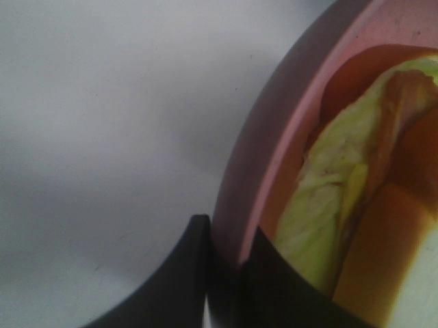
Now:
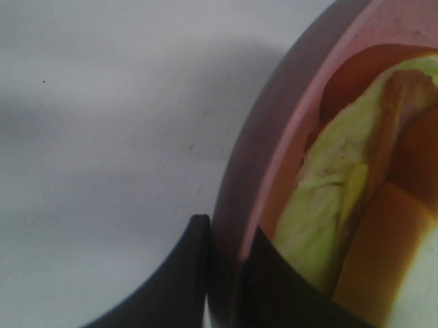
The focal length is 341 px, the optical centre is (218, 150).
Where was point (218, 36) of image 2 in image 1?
[163, 178]
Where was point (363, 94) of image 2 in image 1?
moved
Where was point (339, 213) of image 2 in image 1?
moved
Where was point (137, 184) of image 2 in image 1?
[23, 308]
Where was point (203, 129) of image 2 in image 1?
[119, 261]
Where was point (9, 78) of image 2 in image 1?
out of view
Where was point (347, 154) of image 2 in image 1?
moved
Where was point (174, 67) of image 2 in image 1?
[108, 196]
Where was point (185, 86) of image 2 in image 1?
[113, 216]
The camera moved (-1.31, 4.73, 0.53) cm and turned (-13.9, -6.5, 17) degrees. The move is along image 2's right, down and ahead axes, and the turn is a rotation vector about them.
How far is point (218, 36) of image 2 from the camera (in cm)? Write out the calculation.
In image 1: (163, 178)
Lens distortion: small
With the camera's turn undone = (163, 178) rotated by (13.9, 6.5, -17) degrees = (200, 105)
Shift in y = 105 - 36 = 69 px
Pixels from centre = 105 - 150 = -45 px
Depth = (focal length × move down - pixels from centre × move ahead) / shift = (341 × 4.73 - (-45) × 0.53) / 69 = (1612.93 - (-23.85)) / 69 = 1636.78 / 69 = 23.7 cm
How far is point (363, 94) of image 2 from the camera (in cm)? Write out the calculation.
In image 1: it moved, so can't triangulate
Depth by eye ≈ 11.0 cm
